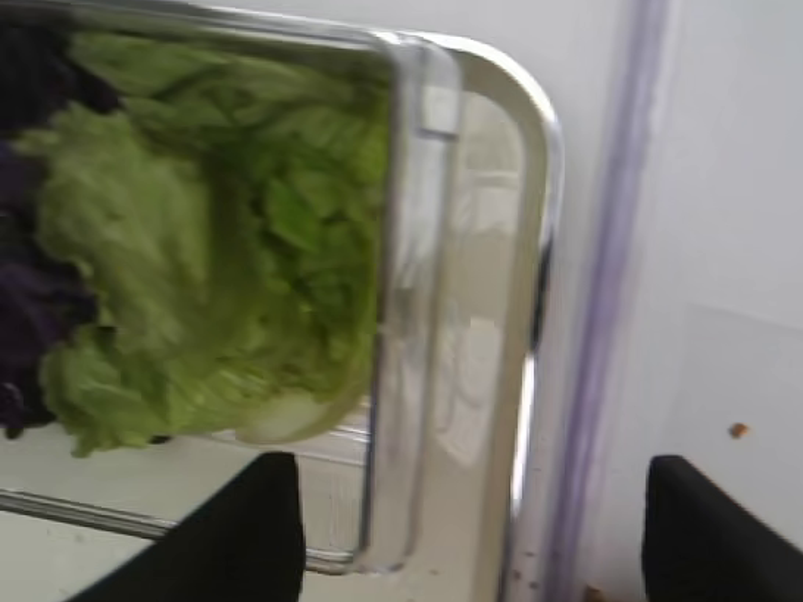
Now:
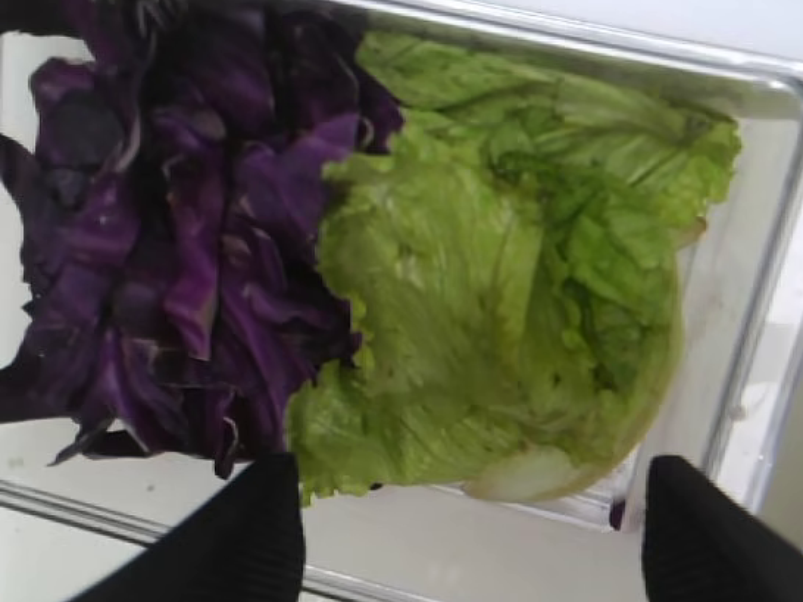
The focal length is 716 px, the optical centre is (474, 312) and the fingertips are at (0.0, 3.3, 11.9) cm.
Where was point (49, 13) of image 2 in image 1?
out of view
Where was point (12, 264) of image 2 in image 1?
out of view
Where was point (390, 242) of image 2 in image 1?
[98, 209]
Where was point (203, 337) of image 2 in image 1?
out of view
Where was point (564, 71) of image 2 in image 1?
[238, 54]
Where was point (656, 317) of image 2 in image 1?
[346, 260]
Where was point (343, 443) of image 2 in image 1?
[108, 397]
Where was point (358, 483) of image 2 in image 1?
[138, 436]
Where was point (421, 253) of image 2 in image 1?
[120, 216]
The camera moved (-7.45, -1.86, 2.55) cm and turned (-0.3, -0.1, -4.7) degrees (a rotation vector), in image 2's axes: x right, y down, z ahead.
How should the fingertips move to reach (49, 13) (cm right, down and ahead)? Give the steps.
Match in image 1: out of view, so can't triangulate
Depth ≈ 17.9 cm
Right of the camera = (x - centre x) × depth / focal length = (49 - 474) × 17.9 / 716 = -10.6 cm
Down from the camera = (y - centre y) × depth / focal length = (13 - 312) × 17.9 / 716 = -7.5 cm
Offset = (right, down, depth) - fingertips = (-10.6, -7.5, 17.9) - (0.0, 3.3, 11.9) = (-10.6, -10.8, 6.0) cm
Between the fingers? no
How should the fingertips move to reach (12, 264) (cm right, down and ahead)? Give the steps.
Match in image 1: out of view, so can't triangulate
Depth ≈ 20.8 cm
Right of the camera = (x - centre x) × depth / focal length = (12 - 474) × 20.8 / 716 = -13.4 cm
Down from the camera = (y - centre y) × depth / focal length = (264 - 312) × 20.8 / 716 = -1.4 cm
Offset = (right, down, depth) - fingertips = (-13.4, -1.4, 20.8) - (0.0, 3.3, 11.9) = (-13.4, -4.7, 8.9) cm
Between the fingers? no
